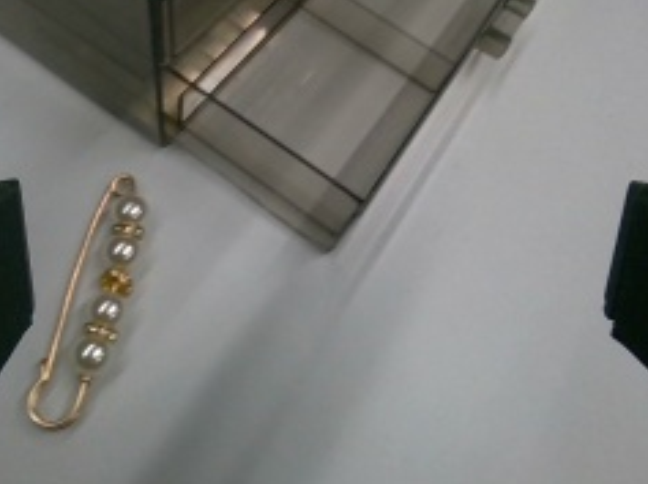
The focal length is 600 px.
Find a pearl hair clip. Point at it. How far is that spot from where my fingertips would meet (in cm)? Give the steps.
Where the fingertips would meet: at (316, 201), depth ~ 11.4 cm
Pearl hair clip: at (129, 209), depth ~ 18.2 cm
Ahead = object depth - fingertip depth = 18.2 - 11.4 = 6.8 cm
Right of the fingertips ~ -5.1 cm
Down from the fingertips ~ 0.7 cm
Total distance = sqrt(ahead**2 + right**2 + down**2) = sqrt(6.8**2 + (-5.1)**2 + 0.7**2) = 8.5 cm
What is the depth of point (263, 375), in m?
0.171
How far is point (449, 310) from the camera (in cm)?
18.7
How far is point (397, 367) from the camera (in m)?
0.177
